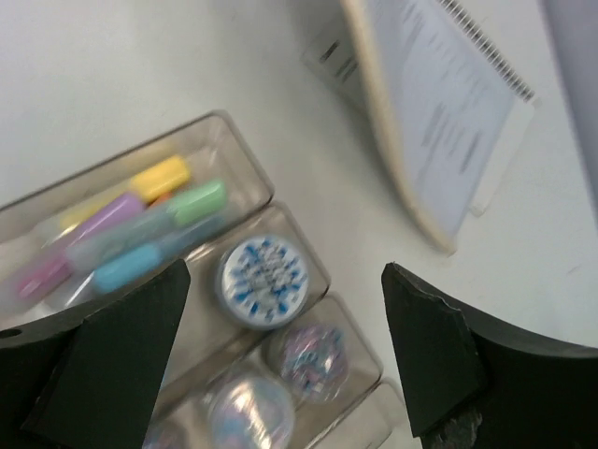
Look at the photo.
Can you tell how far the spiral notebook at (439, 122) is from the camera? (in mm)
387 millimeters
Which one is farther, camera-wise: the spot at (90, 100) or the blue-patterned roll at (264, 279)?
the spot at (90, 100)
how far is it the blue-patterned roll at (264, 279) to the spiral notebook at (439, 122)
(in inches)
10.6 inches
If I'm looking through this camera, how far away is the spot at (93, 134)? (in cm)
29.4 centimeters
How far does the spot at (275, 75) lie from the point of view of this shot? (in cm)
35.1 centimeters
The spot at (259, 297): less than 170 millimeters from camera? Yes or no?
no
